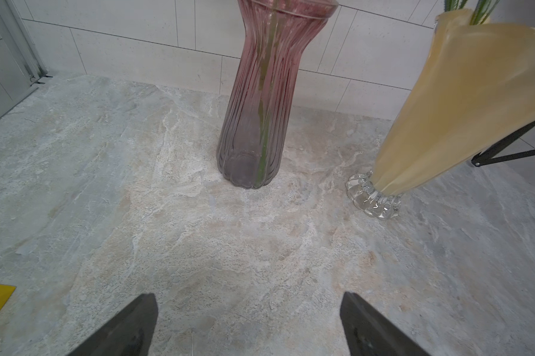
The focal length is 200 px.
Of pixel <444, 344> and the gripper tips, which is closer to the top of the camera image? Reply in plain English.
The gripper tips are nearer the top of the camera image than pixel <444, 344>.
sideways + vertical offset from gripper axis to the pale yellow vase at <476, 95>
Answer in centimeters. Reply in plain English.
To center the pale yellow vase at <476, 95> on the tool axis, the gripper moves 20.5 cm to the right and 7.5 cm up.
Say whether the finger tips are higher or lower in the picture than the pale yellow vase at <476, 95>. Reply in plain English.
The finger tips are lower in the picture.
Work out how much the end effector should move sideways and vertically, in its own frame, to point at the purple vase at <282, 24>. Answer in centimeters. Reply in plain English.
The sideways and vertical offset from the gripper's axis to the purple vase at <282, 24> is 2.9 cm to the right and 12.9 cm up.
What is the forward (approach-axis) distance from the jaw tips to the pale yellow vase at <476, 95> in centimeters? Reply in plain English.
13.3 cm along the approach axis.
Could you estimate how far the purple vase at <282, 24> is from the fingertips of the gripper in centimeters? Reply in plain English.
About 21.0 cm straight-line.
